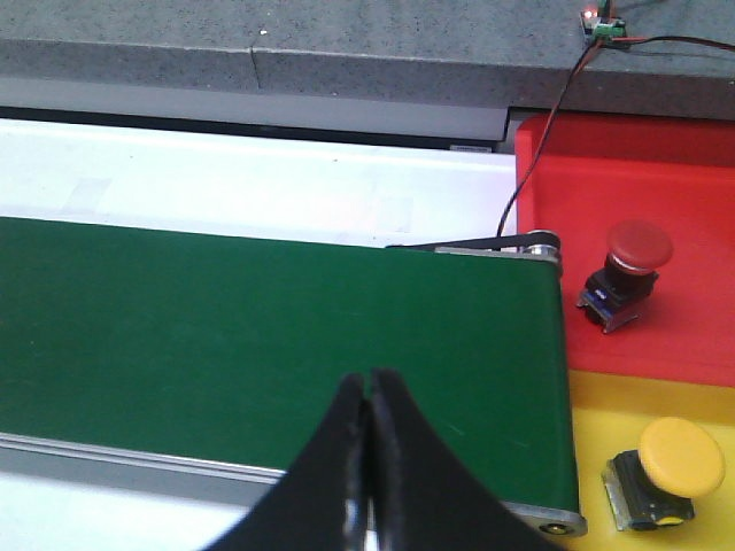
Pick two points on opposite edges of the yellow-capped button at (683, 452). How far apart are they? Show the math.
Real size ~ 3.6 cm
Edge pixels: (668, 492), (695, 424)
Apparent size = sqrt((695 - 668)**2 + (492 - 424)**2) = 73 px
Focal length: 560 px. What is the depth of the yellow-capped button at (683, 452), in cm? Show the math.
Depth = focal length * real size / apparent size = 560 * 3.6 / 73 = 27.6 cm
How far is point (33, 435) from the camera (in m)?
0.30
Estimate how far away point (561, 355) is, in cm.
31.0
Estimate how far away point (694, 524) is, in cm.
31.4
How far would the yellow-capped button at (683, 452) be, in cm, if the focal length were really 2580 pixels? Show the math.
Depth = focal length * real size / apparent size = 2580 * 3.6 / 73 = 127.2 cm
